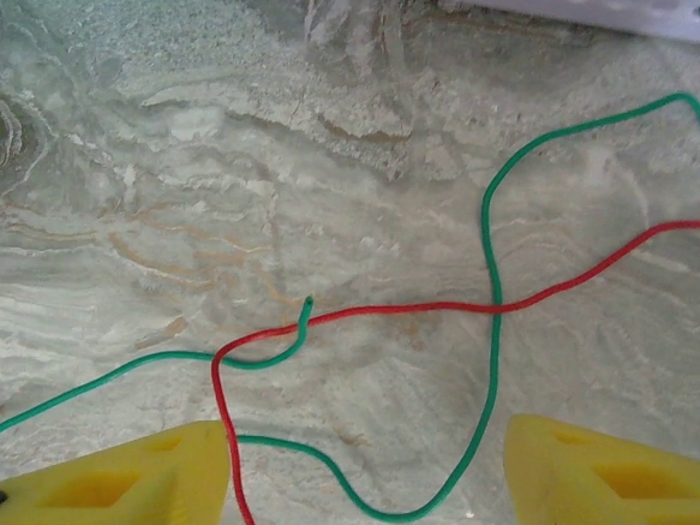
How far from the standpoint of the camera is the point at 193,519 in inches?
3.08

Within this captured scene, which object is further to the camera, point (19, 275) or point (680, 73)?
point (19, 275)

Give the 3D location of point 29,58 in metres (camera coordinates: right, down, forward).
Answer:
(-0.149, -0.095, 0.220)

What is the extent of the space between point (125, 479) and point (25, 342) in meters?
0.17

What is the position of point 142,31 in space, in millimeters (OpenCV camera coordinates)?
(-95, -106, 216)

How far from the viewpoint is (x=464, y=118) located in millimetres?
194

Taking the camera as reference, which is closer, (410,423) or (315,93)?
(410,423)

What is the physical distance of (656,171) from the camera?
0.18 meters

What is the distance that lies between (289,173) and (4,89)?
0.469ft

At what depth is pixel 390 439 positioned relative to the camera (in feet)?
0.60

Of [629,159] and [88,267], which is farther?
[88,267]

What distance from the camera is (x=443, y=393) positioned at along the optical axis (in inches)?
7.18

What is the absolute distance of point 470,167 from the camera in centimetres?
19.2

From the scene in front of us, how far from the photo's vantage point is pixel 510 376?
180 mm

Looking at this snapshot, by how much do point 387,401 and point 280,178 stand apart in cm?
10.2

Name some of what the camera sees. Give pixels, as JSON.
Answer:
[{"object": "red cable", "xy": [408, 308]}, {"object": "green cable", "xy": [490, 251]}]

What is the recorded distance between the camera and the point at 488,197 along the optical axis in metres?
0.19

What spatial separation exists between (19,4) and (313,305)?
0.661 feet
